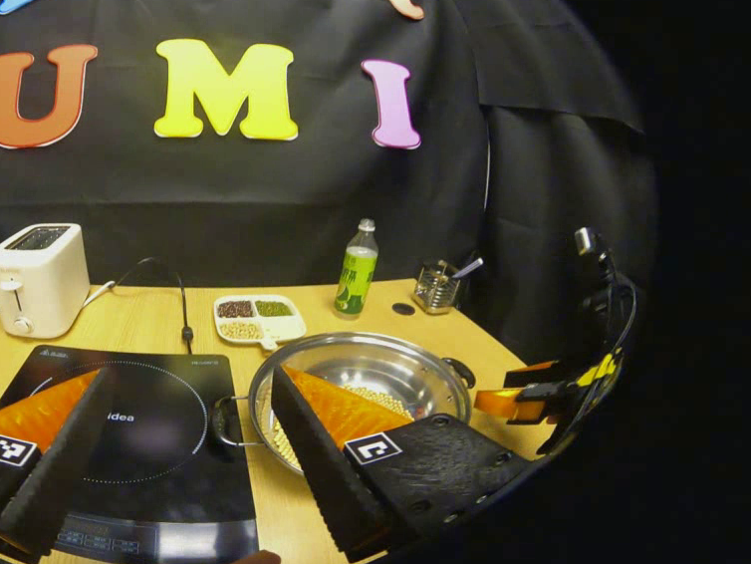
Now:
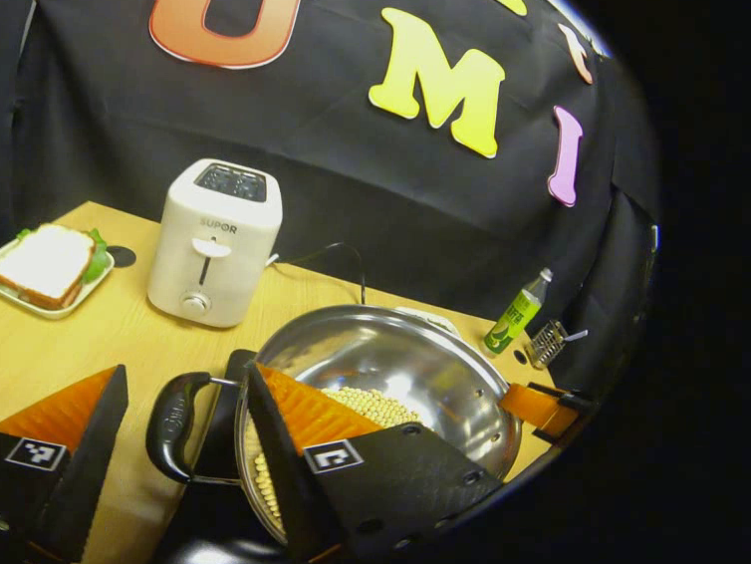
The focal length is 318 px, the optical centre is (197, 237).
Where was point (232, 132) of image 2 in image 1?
[58, 196]
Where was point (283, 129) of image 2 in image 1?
[93, 181]
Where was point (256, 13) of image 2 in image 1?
[54, 91]
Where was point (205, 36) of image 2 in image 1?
[21, 123]
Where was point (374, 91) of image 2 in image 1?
[158, 124]
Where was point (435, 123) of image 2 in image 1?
[222, 130]
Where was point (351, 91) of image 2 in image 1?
[140, 131]
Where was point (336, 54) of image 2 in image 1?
[122, 103]
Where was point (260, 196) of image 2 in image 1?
[49, 244]
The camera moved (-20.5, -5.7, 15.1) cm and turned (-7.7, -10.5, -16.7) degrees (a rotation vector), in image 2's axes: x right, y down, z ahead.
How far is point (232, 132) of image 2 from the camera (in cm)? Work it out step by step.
In image 1: (58, 196)
Lens distortion: too large to triangulate
Estimated depth ~ 54.9 cm
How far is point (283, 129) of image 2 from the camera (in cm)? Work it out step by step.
In image 1: (93, 181)
Lens distortion: too large to triangulate
Estimated depth ~ 53.7 cm
